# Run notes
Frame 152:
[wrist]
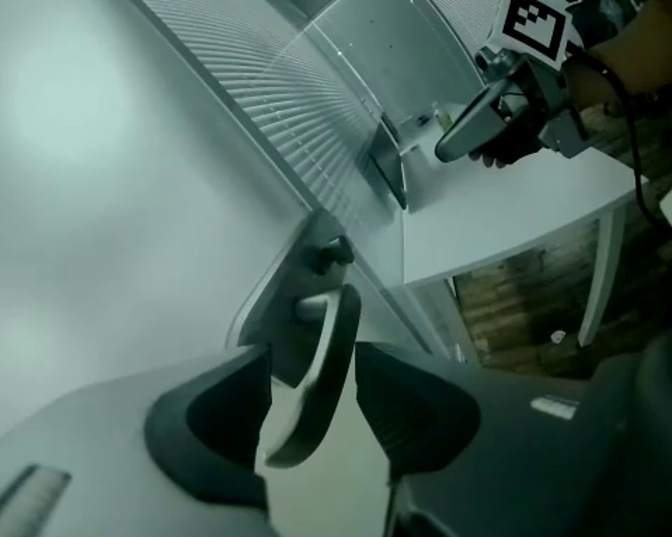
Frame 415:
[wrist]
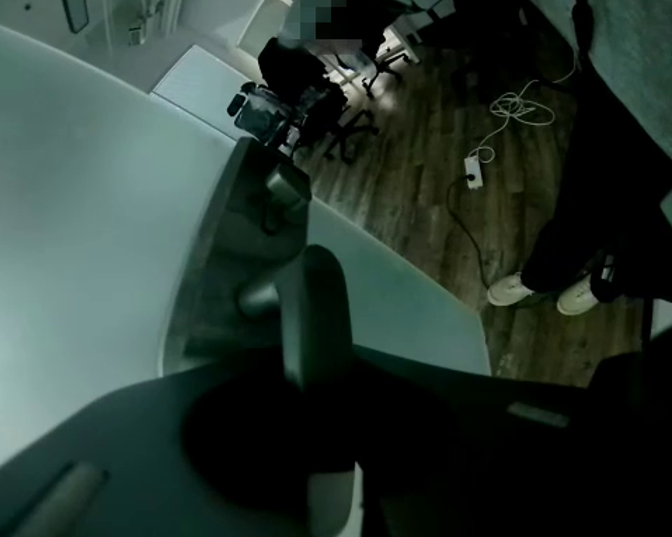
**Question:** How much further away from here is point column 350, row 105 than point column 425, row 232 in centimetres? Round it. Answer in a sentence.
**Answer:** Seen from the camera, point column 350, row 105 lies further off than point column 425, row 232 by about 96 cm.

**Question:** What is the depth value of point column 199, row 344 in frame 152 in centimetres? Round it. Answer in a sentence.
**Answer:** Looking through the camera, point column 199, row 344 in frame 152 is about 15 cm away.

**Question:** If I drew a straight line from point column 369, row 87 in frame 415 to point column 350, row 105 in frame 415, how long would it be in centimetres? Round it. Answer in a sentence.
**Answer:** distance from point column 369, row 87 in frame 415 to point column 350, row 105 in frame 415 is roughly 31 cm

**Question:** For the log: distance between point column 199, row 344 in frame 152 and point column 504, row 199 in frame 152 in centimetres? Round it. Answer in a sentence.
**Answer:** Between point column 199, row 344 in frame 152 and point column 504, row 199 in frame 152, the distance is 66 cm.

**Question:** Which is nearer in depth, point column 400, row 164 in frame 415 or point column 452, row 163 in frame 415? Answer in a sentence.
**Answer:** Of point column 400, row 164 in frame 415 and point column 452, row 163 in frame 415, the camera is closer to point column 452, row 163 in frame 415.

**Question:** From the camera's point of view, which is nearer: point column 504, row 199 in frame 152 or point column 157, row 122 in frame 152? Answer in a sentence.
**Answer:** Weighing point column 504, row 199 in frame 152 against point column 157, row 122 in frame 152 for camera distance, the nearer is point column 157, row 122 in frame 152.

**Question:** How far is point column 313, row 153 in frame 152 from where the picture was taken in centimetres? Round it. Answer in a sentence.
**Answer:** The estimated depth of point column 313, row 153 in frame 152 from the camera is 41 cm.

